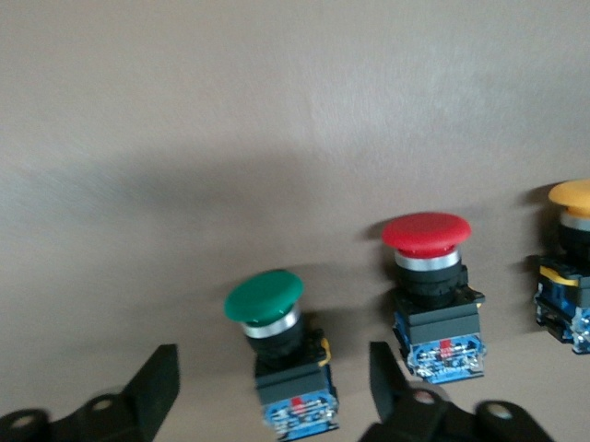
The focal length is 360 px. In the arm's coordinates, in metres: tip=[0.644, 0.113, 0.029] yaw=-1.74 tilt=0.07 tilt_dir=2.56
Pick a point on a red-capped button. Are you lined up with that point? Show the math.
Red-capped button: at (427, 234)
Where the gripper would land: (273, 351)
Error right in the picture ~ 0.069 m
Error up in the picture ~ 0.053 m
Picture right, in the arm's axes = (cos(yaw), sin(yaw)) = (cos(-1.74), sin(-1.74)) = (-0.168, -0.986)
Picture up, in the arm's axes = (-sin(yaw), cos(yaw)) = (0.986, -0.168)
Move = error right * picture right + error up * picture up = 0.069 * (-0.168, -0.986) + 0.053 * (0.986, -0.168) = (0.041, -0.077) m
Target = tip + move = (0.644, 0.113) + (0.041, -0.077) = (0.685, 0.036) m
Length of the move = sqrt(0.041**2 + (-0.077)**2) = 0.087 m
Lined up (within 0.02 m)? 0.087 >= 0.02, so no
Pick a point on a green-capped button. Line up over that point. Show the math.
Green-capped button: at (264, 296)
Where the gripper would land: (273, 351)
Error right in the picture ~ -0.004 m
Error up in the picture ~ 0.025 m
Picture right, in the arm's axes = (cos(yaw), sin(yaw)) = (cos(-1.74), sin(-1.74)) = (-0.168, -0.986)
Picture up, in the arm's axes = (-sin(yaw), cos(yaw)) = (0.986, -0.168)
Move = error right * picture right + error up * picture up = -0.004 * (-0.168, -0.986) + 0.025 * (0.986, -0.168) = (0.025, 0.000) m
Target = tip + move = (0.644, 0.113) + (0.025, 0.000) = (0.669, 0.113) m
Length of the move = sqrt(0.025**2 + 0.000**2) = 0.025 m
Lined up to begin with (within 0.02 m)? 0.025 >= 0.02, so no
